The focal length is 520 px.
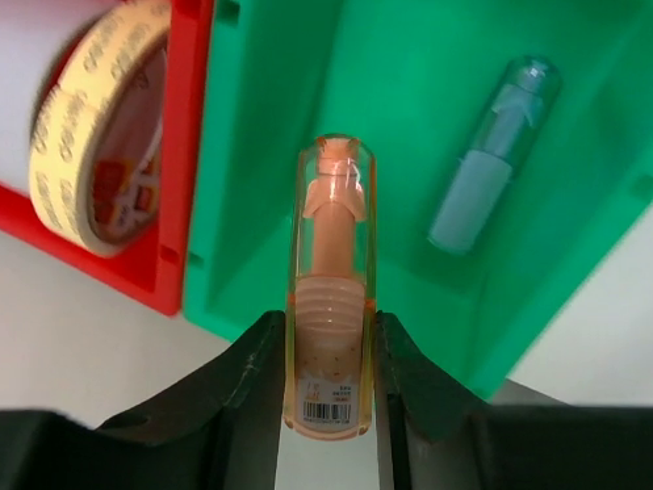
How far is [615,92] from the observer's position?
0.529 ft

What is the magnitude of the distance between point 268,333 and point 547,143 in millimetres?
141

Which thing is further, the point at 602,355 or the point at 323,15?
the point at 602,355

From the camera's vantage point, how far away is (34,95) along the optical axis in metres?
0.17

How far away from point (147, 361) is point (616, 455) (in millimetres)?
329

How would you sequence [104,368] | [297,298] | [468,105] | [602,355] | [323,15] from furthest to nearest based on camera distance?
[104,368]
[602,355]
[468,105]
[323,15]
[297,298]

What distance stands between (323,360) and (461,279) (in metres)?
0.13

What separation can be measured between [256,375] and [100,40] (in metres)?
0.13

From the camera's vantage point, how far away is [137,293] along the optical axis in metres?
0.21

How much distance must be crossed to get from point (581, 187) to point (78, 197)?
16.1 centimetres

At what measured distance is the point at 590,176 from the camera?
5.90 inches

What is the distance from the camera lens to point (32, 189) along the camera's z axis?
7.05 inches

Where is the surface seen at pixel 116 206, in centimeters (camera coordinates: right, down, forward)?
(-8.1, -1.5, 20.2)

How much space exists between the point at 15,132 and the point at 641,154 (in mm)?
187

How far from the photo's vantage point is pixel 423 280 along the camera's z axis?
25.6cm

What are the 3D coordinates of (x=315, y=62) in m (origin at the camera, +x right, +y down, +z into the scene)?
(-0.004, -0.068, 0.195)

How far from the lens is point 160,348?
1.098ft

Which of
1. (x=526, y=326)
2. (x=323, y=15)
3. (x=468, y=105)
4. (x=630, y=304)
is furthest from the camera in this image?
(x=630, y=304)

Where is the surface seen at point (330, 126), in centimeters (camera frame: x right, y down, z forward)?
(0.2, -5.1, 22.6)

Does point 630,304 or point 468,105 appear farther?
point 630,304

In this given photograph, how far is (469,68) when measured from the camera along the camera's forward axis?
19.6 centimetres

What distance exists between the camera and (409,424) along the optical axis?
70mm

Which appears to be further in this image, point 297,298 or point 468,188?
point 468,188
